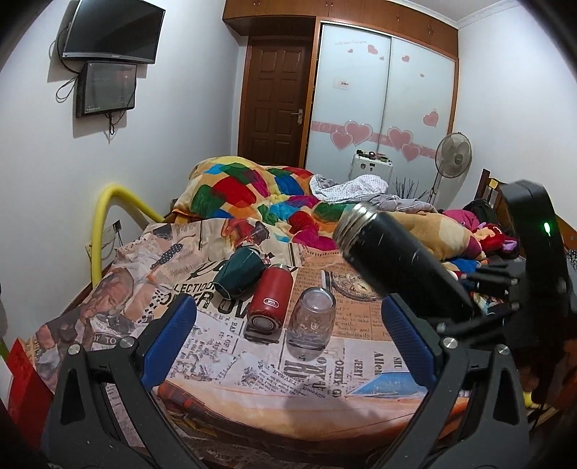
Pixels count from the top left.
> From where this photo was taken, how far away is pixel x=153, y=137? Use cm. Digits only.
124.7
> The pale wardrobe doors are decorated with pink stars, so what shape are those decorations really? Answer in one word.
Hearts
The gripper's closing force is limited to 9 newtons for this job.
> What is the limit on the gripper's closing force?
The closing force is limited to 9 newtons.
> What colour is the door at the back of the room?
Dark brown
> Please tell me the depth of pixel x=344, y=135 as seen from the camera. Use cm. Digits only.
198.0
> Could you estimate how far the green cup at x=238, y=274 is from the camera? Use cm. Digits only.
37.7
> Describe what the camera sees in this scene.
A bedroom is seen over a patterned table or mat with a few cup-like containers on it, and blue gripper fingers reach in from the bottom. A black robotic device on the right holds a dark cylindrical object. Behind are a bed with colourful bedding, a wooden door and a wardrobe with pale sliding doors.
